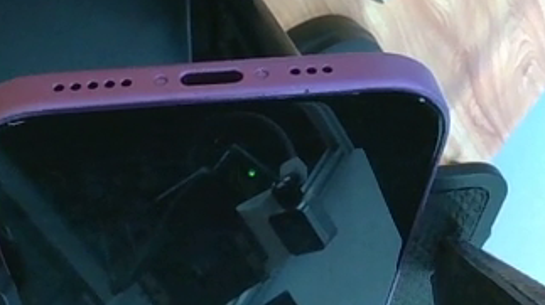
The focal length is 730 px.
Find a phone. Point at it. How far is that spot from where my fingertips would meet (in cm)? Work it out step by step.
Where the fingertips would meet: at (224, 252), depth ≈ 14.9 cm
Phone: at (199, 192), depth ≈ 11.7 cm
Ahead = object depth − fingertip depth = 11.7 − 14.9 = -3.2 cm
Right of the fingertips ≈ -0.4 cm
Down from the fingertips ≈ -1.3 cm
Distance = √(ahead² + right² + down²) = √((-3.2)² + (-0.4)² + (-1.3)²) = 3.5 cm
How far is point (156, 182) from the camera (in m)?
0.115
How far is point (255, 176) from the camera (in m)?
0.116
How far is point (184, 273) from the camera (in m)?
0.127
